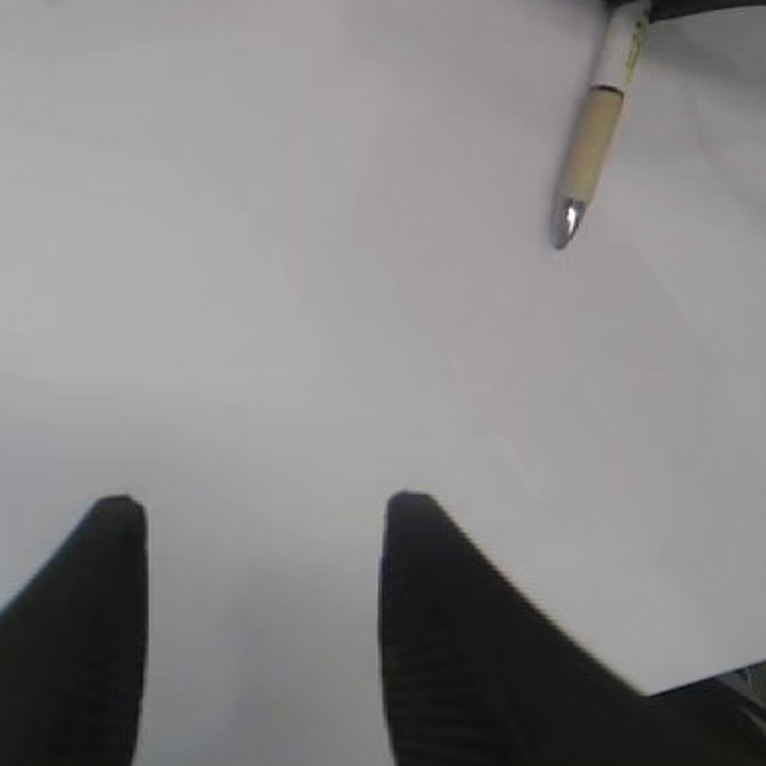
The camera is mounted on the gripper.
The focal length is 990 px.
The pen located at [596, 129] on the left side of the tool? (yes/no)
no

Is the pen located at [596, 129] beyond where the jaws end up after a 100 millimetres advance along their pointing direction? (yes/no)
yes

